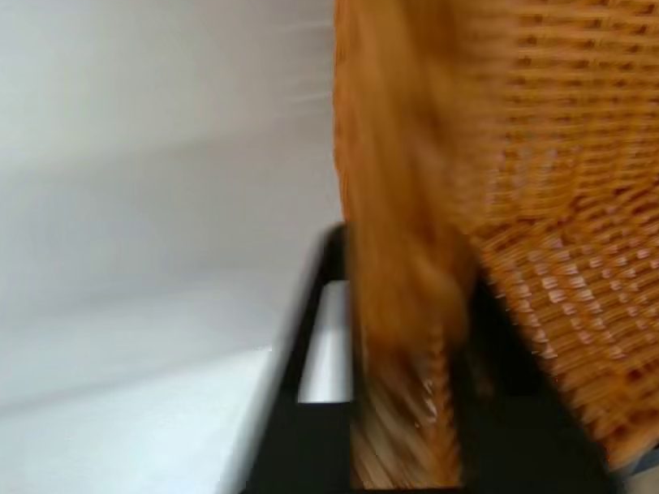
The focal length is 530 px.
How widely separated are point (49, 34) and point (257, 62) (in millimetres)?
58

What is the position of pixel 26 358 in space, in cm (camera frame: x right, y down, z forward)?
(-11.6, 4.3, 20.5)

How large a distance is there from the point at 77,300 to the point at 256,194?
0.253ft

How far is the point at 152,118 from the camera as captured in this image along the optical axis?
0.559 feet

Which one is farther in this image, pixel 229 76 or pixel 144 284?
pixel 144 284

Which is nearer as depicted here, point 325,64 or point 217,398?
point 325,64

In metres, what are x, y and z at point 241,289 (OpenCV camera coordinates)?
(-0.036, 0.018, 0.219)

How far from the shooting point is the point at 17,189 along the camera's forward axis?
170 millimetres

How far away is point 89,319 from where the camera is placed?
203 mm

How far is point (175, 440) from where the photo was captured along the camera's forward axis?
0.830ft

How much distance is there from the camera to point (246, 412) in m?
0.258

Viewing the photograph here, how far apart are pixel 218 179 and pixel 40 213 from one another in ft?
0.191

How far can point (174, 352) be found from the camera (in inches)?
8.88

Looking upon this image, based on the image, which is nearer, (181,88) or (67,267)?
(181,88)

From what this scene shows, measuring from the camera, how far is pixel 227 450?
10.60 inches

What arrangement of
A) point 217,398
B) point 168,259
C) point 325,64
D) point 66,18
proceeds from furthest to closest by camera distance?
point 217,398 → point 168,259 → point 325,64 → point 66,18

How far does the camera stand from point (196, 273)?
208 mm

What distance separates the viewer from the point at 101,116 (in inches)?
6.54

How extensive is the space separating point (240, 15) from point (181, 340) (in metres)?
0.131

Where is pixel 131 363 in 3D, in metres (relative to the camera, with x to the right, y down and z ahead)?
(-0.082, 0.049, 0.221)

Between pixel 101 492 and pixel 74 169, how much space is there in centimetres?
17.3

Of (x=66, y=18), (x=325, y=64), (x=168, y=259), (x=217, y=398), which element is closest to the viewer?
(x=66, y=18)

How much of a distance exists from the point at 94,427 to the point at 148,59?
0.163 metres
